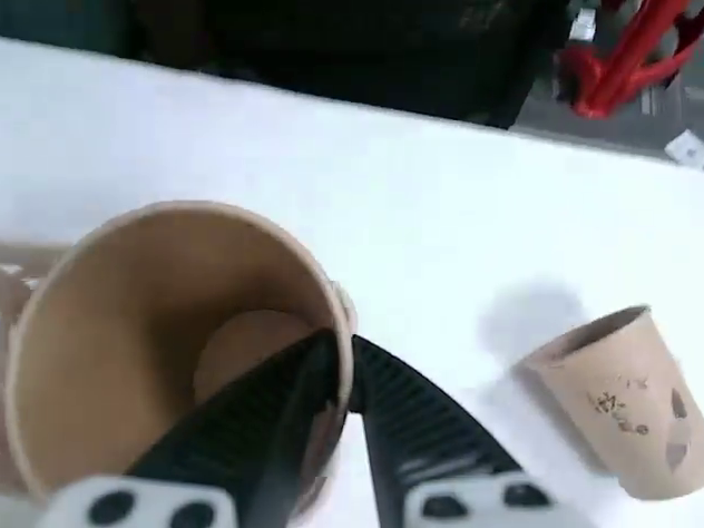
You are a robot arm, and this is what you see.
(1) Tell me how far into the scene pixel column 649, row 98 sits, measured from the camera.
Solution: Pixel column 649, row 98 sits about 144.1 cm away.
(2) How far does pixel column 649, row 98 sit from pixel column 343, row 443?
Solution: Roughly 155.6 cm.
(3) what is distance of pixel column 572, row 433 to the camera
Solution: I'd estimate 29.8 cm.
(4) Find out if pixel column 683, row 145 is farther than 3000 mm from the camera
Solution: No
